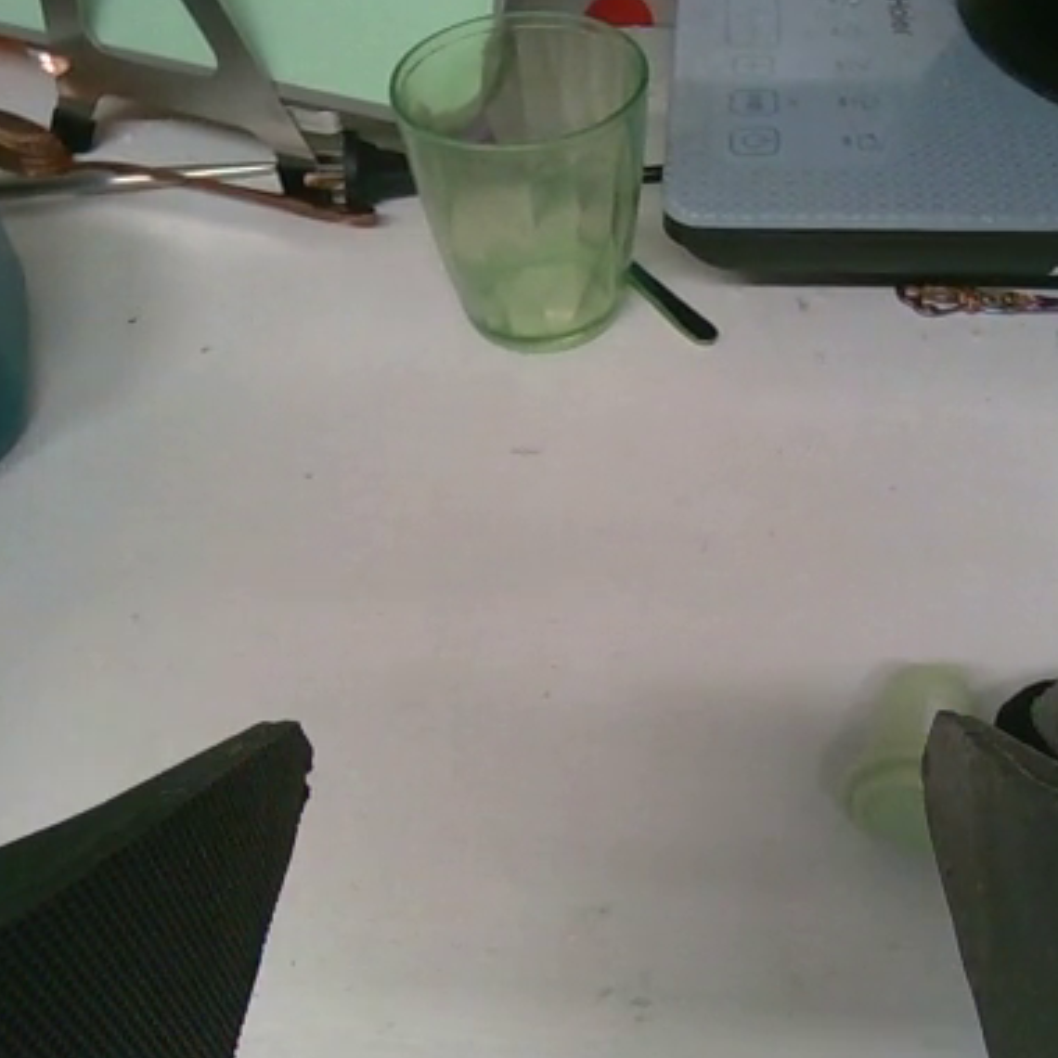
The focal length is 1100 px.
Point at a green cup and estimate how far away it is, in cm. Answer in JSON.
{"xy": [516, 104], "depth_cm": 39.0}
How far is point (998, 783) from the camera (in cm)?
12.0
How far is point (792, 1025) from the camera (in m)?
0.261
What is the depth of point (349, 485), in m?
0.368
